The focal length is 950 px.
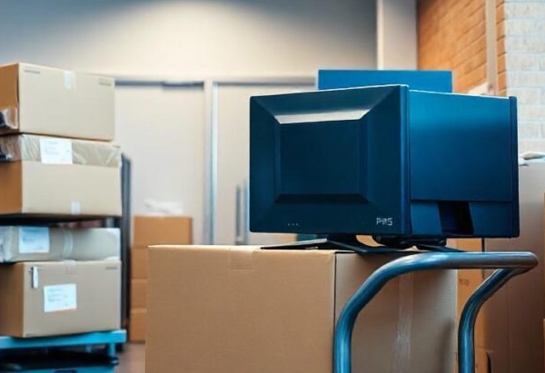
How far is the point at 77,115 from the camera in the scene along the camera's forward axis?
3.43m

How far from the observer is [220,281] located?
6.57ft

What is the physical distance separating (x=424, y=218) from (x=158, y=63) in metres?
5.48

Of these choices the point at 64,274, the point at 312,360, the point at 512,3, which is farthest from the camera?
the point at 512,3

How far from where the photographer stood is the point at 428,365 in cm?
204

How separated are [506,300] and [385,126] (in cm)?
181

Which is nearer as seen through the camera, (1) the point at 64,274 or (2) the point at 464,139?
(2) the point at 464,139

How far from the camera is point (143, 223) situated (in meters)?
6.71

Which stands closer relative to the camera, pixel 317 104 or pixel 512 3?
pixel 317 104

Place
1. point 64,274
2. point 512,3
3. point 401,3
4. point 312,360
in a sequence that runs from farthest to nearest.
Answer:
1. point 401,3
2. point 512,3
3. point 64,274
4. point 312,360

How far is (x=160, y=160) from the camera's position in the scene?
718 cm

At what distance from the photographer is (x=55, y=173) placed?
3.31 metres

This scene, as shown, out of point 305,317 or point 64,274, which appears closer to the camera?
point 305,317

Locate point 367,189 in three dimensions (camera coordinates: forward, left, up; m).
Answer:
(1.87, -0.19, -0.01)

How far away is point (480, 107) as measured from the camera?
200 centimetres

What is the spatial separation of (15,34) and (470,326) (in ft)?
18.5

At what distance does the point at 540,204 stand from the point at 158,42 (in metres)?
4.26

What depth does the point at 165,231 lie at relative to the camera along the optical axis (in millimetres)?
6726

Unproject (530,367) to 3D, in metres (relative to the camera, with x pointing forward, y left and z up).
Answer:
(3.46, -0.93, -0.65)

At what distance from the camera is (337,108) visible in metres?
1.92

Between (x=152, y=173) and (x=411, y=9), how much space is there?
2267 mm

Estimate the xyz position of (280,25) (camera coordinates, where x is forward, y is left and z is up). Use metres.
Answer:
(7.19, -0.06, 1.22)

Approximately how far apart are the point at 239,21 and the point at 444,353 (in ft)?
17.7
